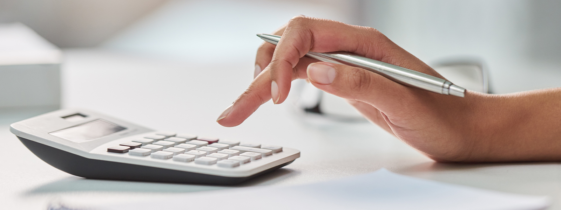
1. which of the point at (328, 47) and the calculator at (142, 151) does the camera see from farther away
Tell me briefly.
The point at (328, 47), by depth.
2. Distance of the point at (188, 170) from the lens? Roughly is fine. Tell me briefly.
32 cm.
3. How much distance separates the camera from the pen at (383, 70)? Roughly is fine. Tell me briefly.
Roughly 35 cm from the viewpoint.
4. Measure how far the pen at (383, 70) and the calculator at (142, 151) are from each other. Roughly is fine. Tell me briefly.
15 cm or so.
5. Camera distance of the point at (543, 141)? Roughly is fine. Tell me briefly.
Approximately 37 cm.
